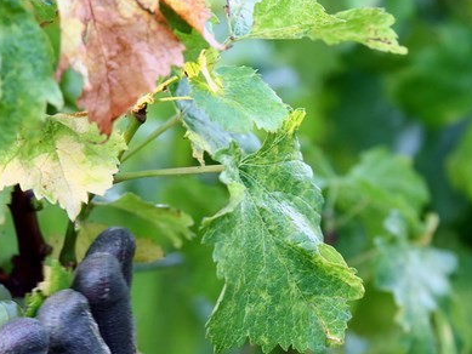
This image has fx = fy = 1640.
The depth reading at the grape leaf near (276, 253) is 0.597 meters.
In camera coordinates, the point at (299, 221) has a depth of 0.600 meters.
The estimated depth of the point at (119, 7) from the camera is 0.562 meters.
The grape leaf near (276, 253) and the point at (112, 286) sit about 0.062 meters from each other.
